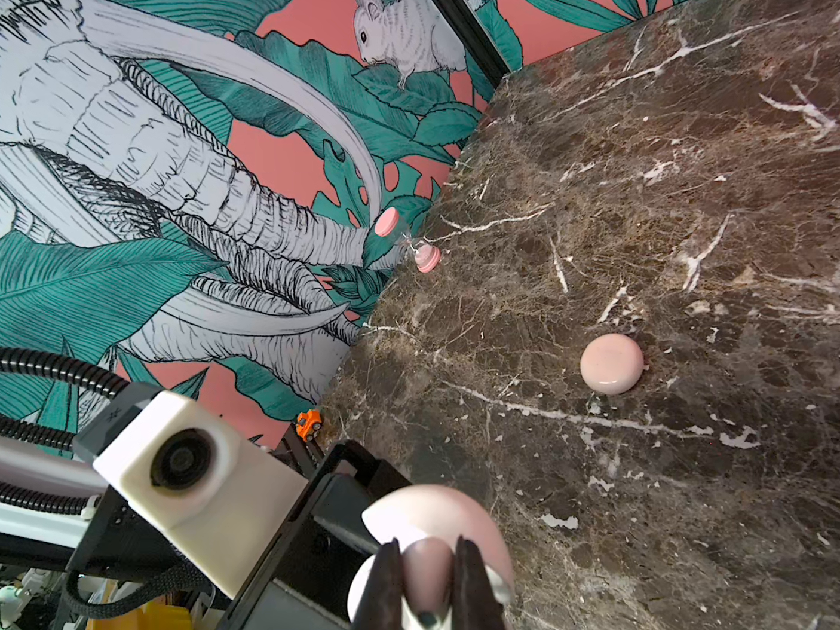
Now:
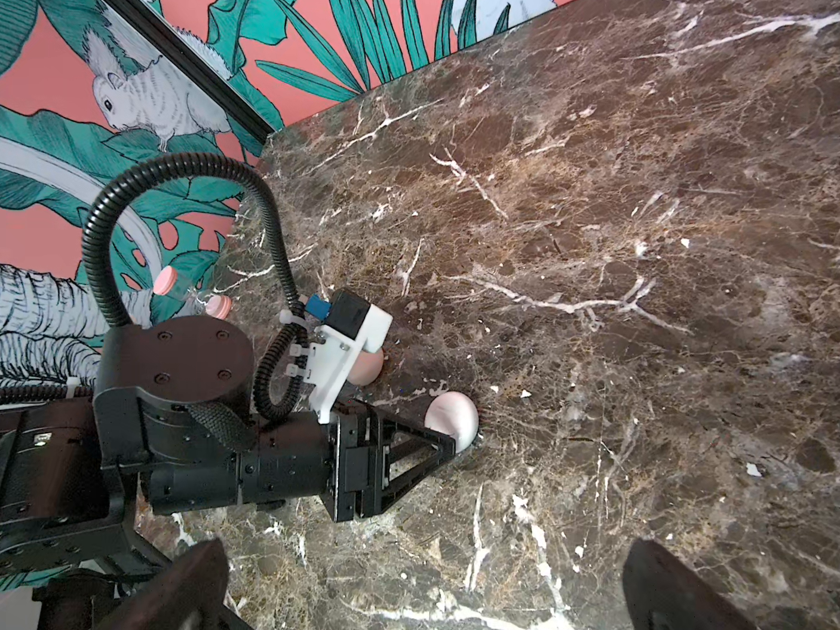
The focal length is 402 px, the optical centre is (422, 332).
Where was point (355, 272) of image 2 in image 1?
[607, 246]
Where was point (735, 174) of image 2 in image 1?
out of view
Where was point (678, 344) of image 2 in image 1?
out of view
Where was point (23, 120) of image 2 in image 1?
[296, 50]
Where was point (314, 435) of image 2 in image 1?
moved
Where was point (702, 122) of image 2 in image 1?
out of view
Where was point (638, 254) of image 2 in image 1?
out of view
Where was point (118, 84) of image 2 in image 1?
[375, 15]
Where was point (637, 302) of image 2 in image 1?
out of view
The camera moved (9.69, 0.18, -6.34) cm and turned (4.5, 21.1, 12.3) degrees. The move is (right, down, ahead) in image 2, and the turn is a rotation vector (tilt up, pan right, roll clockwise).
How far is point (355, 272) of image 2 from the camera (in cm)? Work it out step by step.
In image 1: (607, 246)
Lens distortion: small
Corrected for the turn = (607, 246) rotated by (-4.5, -21.1, -12.3) degrees = (430, 266)
Parallax in x = 430 - 355 = 75 px
Pixels from centre = 430 - 422 = 8 px
Depth = (focal length * move right - pixels from centre * move ahead) / parallax = (402 * 9.69 - 8 * (-6.34)) / 75 = (3895.38 - (-50.72)) / 75 = 3946.1 / 75 = 52.6 cm
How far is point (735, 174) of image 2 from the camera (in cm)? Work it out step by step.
In image 1: out of view, so can't triangulate
Estimated depth: about 30.7 cm
